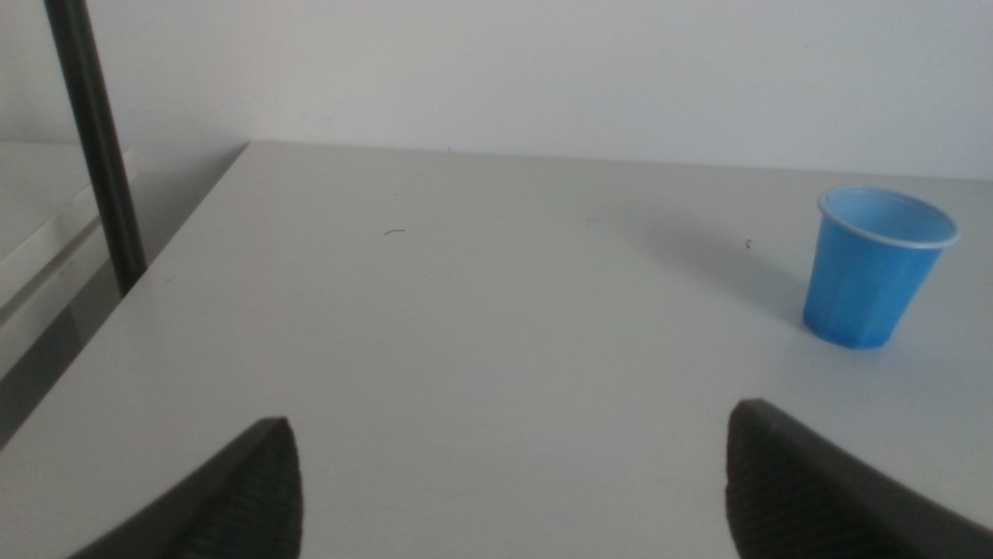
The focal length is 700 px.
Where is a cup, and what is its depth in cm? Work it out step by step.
Location: (872, 264)
Endpoints: (870, 348), (892, 191)
Size in the image = sqrt((892 - 870)**2 + (348 - 191)**2) = 159 px
Real size ~ 9.3 cm
Distance = focal length * real size / size in the image = 700 * 9.3 / 159 = 40.9 cm
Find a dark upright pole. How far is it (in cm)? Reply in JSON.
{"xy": [92, 140], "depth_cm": 37.8}
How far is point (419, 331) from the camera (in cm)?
40.3
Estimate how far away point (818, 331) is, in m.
0.427
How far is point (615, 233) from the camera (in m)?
0.525
